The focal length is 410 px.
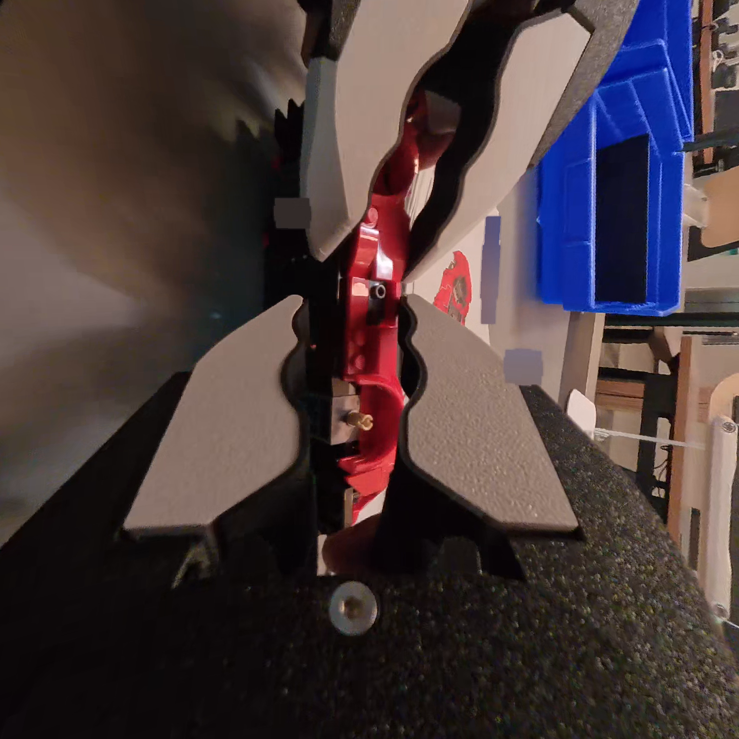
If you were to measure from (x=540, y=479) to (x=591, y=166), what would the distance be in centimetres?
39.1

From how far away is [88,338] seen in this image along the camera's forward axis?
0.130 metres

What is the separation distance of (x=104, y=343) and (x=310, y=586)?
118mm

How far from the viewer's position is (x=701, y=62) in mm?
1679

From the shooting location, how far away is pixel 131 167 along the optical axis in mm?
131

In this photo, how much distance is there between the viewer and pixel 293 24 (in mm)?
171

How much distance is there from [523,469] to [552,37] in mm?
121

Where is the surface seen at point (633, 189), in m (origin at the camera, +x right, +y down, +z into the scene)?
(0.303, -0.211, 0.455)

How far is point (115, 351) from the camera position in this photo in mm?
137

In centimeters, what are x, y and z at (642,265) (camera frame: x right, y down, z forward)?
(31.1, -12.3, 46.2)

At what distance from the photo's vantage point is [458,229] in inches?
5.26

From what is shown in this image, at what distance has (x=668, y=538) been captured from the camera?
2.61 inches

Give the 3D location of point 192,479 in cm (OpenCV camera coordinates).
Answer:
(-3.0, 1.8, 7.1)

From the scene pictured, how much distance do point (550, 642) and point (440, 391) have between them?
0.155 feet

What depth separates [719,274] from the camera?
430.0 centimetres

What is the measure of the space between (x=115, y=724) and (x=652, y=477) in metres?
1.901

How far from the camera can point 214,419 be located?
0.082 m

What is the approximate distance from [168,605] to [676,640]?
0.208ft
